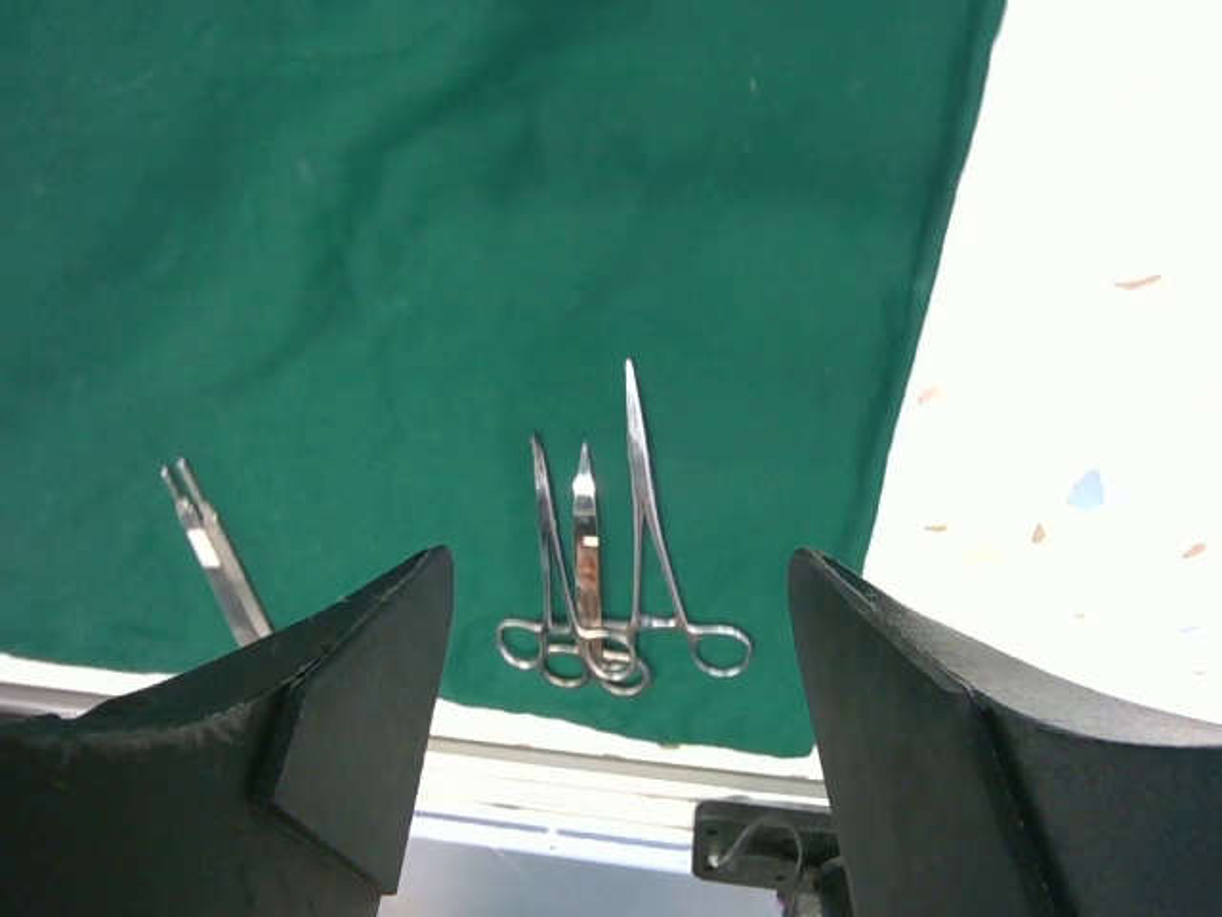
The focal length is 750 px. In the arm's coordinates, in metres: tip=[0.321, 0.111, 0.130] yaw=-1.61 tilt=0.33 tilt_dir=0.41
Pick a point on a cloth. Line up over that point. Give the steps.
Cloth: at (329, 249)
Where the gripper would land: (675, 331)
Gap right in the image: about -0.113 m
Gap up in the image: about 0.025 m
Image right, in the arm's axes = (cos(yaw), sin(yaw)) = (cos(-1.61), sin(-1.61)) = (-0.039, -0.999)
Image up, in the arm's axes = (-sin(yaw), cos(yaw)) = (0.999, -0.039)
Move = gap right * image right + gap up * image up = -0.113 * (-0.039, -0.999) + 0.025 * (0.999, -0.039) = (0.029, 0.112) m
New position = tip + move = (0.321, 0.111) + (0.029, 0.112) = (0.350, 0.223) m
Length of the move = sqrt(0.029^2 + 0.112^2) = 0.116 m
Already lined up (within 0.02 m)? 0.116 >= 0.02, so no
